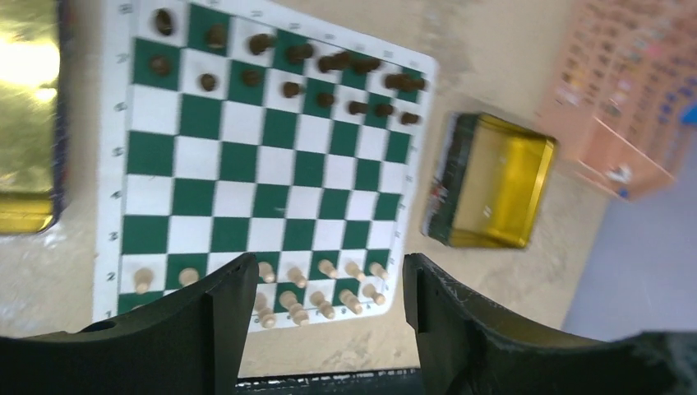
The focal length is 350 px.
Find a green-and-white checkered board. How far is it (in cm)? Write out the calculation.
Location: (242, 169)
Edges: (100, 157), (416, 169)
Size in the image = √((416 - 100)² + (169 - 157)²) = 316 px
Actual size ≈ 32.9 cm
Depth = focal length · actual size / size in the image = 350 · 32.9 / 316 = 36.4 cm
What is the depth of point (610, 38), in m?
0.481
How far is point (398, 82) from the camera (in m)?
0.394
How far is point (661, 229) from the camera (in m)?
0.682
